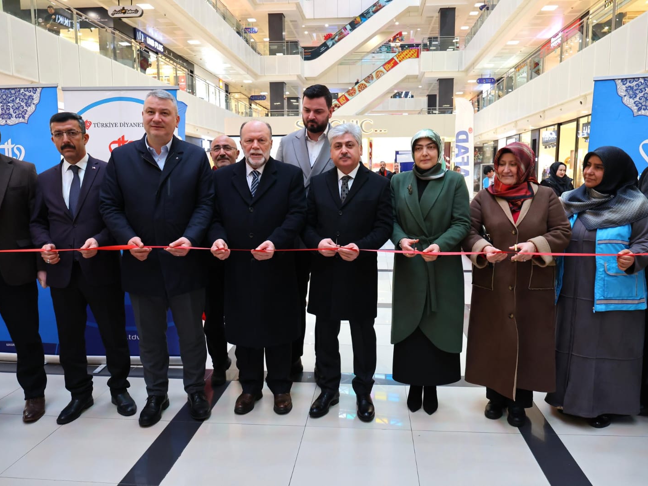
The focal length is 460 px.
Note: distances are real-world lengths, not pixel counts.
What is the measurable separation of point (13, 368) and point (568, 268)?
4.25 m

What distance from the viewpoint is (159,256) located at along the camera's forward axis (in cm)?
276

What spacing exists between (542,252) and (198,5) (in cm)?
1696

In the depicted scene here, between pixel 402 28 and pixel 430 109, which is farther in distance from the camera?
pixel 402 28

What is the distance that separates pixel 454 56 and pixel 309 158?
69.9ft

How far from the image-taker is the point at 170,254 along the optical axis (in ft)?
9.07

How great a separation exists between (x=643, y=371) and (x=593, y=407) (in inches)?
16.8

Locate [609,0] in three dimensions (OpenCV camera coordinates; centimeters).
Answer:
(586, -499, 933)

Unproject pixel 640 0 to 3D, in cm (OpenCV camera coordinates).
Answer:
(567, -435, 812)

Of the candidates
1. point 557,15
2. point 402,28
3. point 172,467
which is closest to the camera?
point 172,467

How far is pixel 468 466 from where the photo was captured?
7.94 ft

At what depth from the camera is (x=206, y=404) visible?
2977mm

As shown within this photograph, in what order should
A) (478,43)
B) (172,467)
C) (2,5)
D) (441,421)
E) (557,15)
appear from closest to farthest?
1. (172,467)
2. (441,421)
3. (2,5)
4. (557,15)
5. (478,43)

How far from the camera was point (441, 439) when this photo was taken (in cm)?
268

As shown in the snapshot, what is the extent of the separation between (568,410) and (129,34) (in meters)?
19.5

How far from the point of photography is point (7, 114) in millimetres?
3874

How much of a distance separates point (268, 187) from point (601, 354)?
2242 mm

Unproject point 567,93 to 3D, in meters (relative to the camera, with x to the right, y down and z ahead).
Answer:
(6.11, -3.76, 11.39)

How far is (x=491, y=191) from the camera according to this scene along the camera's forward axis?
2.83m

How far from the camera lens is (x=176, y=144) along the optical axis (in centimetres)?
291

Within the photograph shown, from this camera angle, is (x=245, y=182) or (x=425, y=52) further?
(x=425, y=52)

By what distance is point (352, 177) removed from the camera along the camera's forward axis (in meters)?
2.88

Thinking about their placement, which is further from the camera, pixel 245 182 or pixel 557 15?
pixel 557 15
